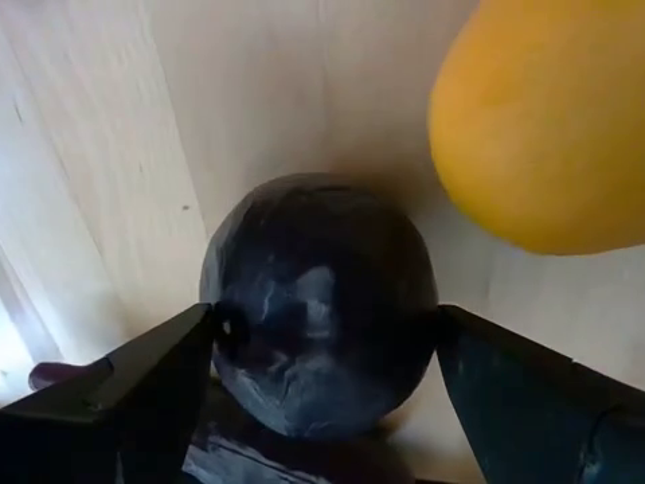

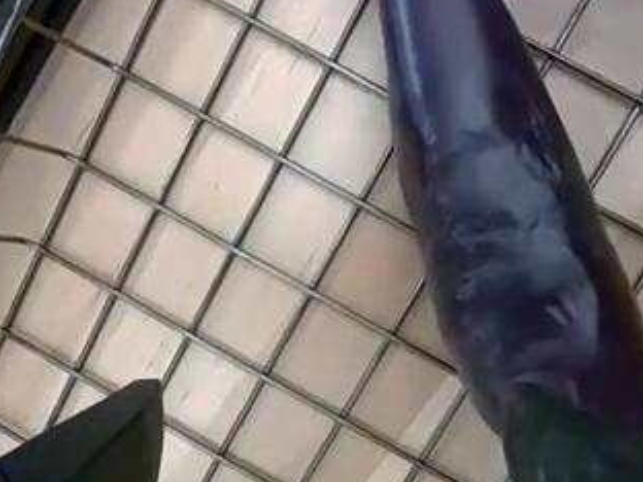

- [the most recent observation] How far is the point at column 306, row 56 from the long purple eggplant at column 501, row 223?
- Estimated: 3.0 inches.
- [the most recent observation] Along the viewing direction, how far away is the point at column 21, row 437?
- The depth is 7.8 inches.
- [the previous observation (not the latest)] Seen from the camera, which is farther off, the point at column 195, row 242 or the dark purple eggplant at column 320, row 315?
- That's the point at column 195, row 242.
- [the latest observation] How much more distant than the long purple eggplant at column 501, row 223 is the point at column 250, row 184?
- 1.8 inches more distance.
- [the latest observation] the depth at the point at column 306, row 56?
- Approximately 7.3 inches.
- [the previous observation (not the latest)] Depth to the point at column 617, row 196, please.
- 3.1 inches from the camera.
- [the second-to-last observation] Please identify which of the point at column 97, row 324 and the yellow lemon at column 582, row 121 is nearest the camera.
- It looks like the yellow lemon at column 582, row 121 is nearer.
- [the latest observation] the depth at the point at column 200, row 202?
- Around 7.5 inches.
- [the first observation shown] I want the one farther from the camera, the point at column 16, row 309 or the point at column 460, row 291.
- The point at column 16, row 309 is further.
